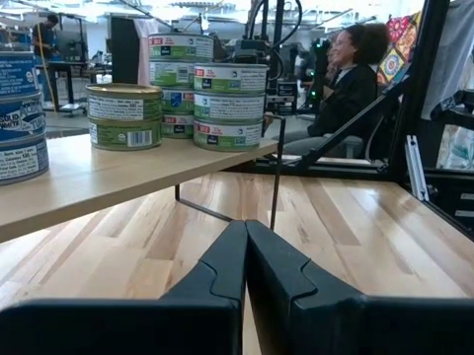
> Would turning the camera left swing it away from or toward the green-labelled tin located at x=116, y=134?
toward
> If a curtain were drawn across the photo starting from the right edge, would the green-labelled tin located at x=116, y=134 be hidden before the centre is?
no
